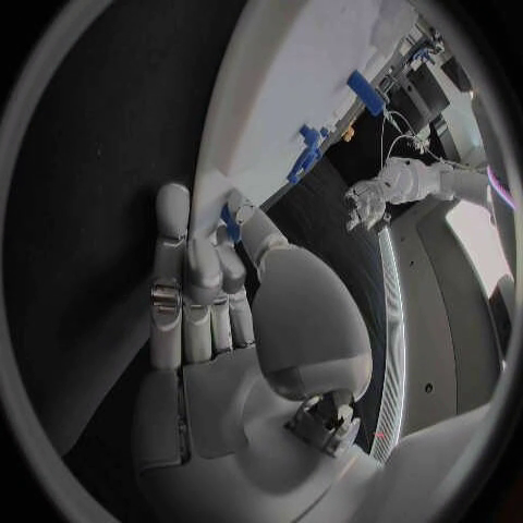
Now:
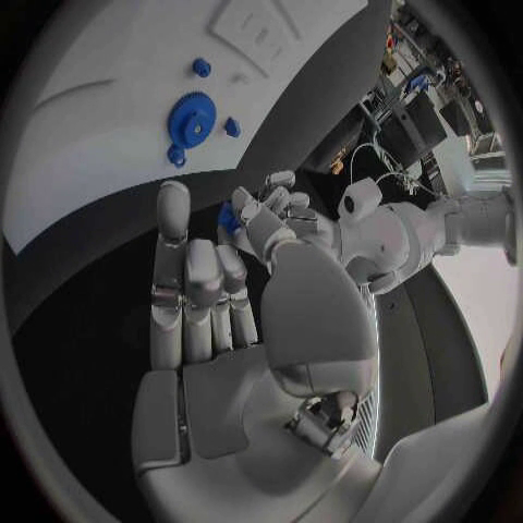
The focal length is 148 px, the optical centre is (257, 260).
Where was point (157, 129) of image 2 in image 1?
[292, 169]
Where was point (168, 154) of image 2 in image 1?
[288, 181]
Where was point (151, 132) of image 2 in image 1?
[290, 171]
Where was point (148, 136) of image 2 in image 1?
[288, 174]
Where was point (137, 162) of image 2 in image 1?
[276, 189]
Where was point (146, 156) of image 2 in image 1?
[281, 184]
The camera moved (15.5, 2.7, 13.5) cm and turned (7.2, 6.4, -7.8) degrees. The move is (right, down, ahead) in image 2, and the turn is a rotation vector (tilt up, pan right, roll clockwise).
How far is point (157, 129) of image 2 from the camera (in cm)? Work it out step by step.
Match in image 1: (292, 169)
Lens distortion: too large to triangulate
Depth by eye ≈ 11.2 cm
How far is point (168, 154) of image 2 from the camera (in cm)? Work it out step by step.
Match in image 1: (288, 181)
Lens distortion: too large to triangulate
Depth by eye ≈ 14.7 cm
